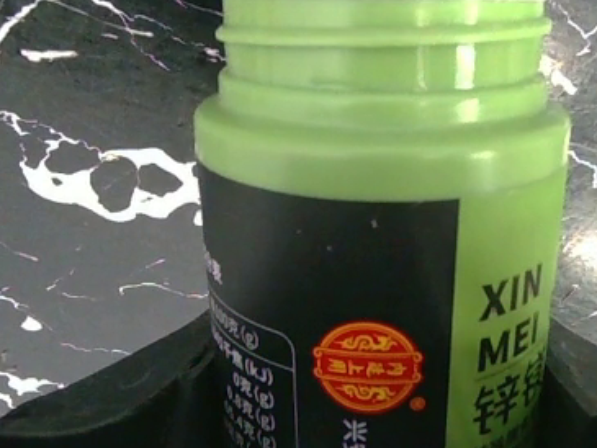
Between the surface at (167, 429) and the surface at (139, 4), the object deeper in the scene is the surface at (139, 4).
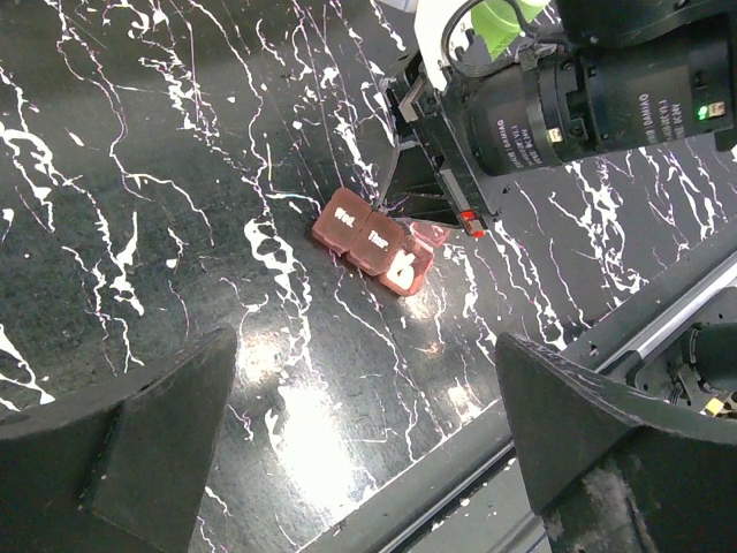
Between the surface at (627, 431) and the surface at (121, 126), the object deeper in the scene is the surface at (121, 126).
